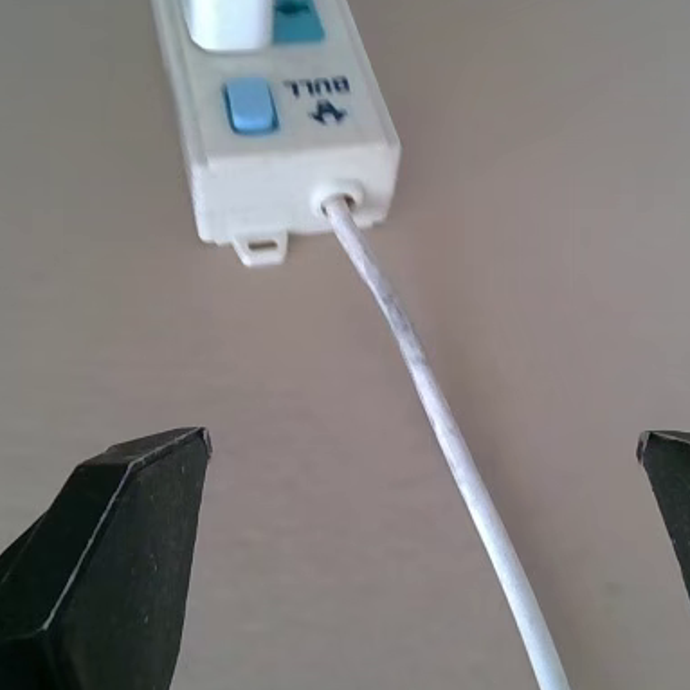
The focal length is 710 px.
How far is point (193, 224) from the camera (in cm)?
22.4
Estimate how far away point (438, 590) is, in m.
0.185
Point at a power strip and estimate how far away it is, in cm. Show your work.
Location: (283, 123)
Edges: (177, 113), (371, 73)
Span in the image = sqrt((371 - 177)**2 + (113 - 73)**2) = 198 px
Actual span ~ 5.8 cm
Distance = focal length * actual span / span in the image = 710 * 5.8 / 198 = 20.8 cm
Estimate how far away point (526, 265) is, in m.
0.238
